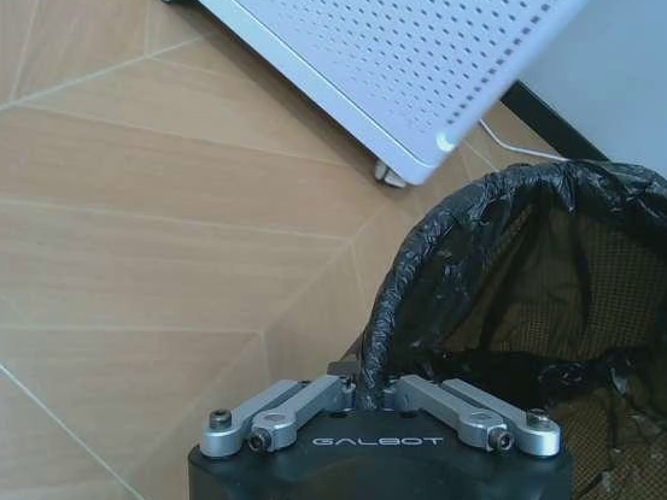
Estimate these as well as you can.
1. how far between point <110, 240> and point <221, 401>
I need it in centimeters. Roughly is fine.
~22 centimeters
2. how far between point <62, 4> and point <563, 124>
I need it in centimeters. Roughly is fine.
~96 centimeters
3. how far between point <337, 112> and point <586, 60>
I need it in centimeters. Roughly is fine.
~59 centimeters
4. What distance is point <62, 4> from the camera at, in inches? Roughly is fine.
~27 inches
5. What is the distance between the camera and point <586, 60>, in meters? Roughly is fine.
~0.94 meters
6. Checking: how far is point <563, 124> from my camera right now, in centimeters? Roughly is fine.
~103 centimeters
